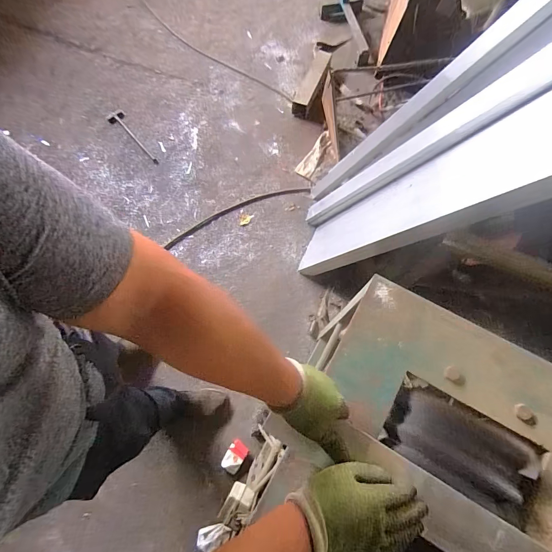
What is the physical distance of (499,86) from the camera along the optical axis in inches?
30.73

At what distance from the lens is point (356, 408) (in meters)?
0.601

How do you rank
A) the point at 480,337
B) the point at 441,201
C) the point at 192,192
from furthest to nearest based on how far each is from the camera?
the point at 192,192 > the point at 441,201 > the point at 480,337

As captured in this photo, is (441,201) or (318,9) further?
(318,9)

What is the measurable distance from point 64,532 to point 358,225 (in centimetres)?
154.8

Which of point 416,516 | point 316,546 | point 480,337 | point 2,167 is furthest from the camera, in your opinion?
point 480,337

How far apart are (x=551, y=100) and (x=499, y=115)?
0.098 m

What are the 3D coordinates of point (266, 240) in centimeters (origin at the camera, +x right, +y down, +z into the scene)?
(-4.4, -16.0, 152.4)

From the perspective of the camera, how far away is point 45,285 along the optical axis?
0.273m

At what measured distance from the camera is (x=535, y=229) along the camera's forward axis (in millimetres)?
1104

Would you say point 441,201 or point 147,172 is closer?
point 441,201

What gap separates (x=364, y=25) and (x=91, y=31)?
61.51 inches

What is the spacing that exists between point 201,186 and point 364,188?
2.609 ft

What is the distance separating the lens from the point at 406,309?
65.7 cm

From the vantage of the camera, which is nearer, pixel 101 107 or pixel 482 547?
pixel 482 547

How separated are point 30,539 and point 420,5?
2.605 metres

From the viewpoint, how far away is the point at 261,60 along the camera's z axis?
183.5cm

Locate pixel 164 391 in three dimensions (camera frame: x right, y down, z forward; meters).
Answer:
(-0.412, 0.427, 1.245)

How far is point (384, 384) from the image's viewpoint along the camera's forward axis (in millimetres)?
619

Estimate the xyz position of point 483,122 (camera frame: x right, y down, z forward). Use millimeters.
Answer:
(498, -368, 810)

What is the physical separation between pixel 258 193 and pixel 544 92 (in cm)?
109.5

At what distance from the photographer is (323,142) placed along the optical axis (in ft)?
5.469

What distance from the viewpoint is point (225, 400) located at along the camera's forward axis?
1288 millimetres
